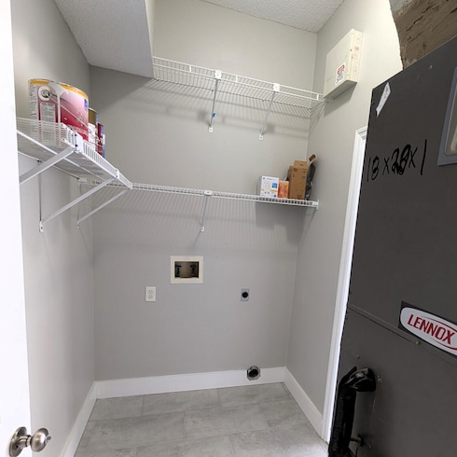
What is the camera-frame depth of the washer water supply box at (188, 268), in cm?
238.9
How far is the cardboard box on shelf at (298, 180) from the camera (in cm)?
228.3
